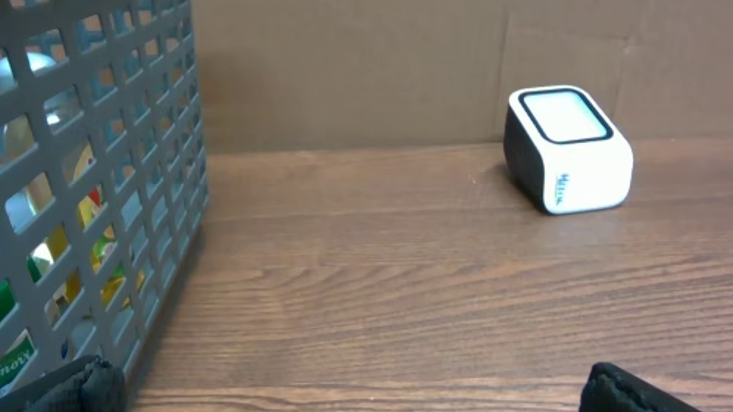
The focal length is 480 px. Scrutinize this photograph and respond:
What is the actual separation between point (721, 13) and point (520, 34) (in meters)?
0.225

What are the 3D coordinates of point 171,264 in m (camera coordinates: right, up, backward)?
(-0.132, -0.039, -0.317)

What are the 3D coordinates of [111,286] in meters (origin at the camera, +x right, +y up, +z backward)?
(-0.131, -0.041, -0.238)

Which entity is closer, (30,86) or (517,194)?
(30,86)

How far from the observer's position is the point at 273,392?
0.961ft

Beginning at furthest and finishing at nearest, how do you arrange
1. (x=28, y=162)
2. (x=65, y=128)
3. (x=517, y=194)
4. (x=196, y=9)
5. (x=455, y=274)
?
1. (x=196, y=9)
2. (x=517, y=194)
3. (x=455, y=274)
4. (x=65, y=128)
5. (x=28, y=162)

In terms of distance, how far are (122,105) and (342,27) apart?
0.369m

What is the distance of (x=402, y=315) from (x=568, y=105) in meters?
0.292

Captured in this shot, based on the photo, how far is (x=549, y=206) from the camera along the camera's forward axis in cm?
45.8

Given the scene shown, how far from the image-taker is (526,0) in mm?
547

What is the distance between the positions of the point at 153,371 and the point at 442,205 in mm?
304

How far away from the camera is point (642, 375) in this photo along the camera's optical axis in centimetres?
29.9

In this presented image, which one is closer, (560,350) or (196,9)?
(560,350)

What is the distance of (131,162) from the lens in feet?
0.830

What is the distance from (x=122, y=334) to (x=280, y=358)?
10.9cm

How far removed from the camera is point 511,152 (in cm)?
52.0

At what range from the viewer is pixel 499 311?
35.3cm

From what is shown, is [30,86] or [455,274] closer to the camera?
[30,86]

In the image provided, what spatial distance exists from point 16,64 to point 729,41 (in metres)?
0.696

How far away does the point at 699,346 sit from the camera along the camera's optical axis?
0.318m

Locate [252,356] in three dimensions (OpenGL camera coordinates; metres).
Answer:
(-0.077, -0.102, -0.319)

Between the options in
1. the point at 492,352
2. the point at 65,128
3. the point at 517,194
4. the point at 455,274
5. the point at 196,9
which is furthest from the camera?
the point at 196,9

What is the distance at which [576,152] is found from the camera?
44.5 cm
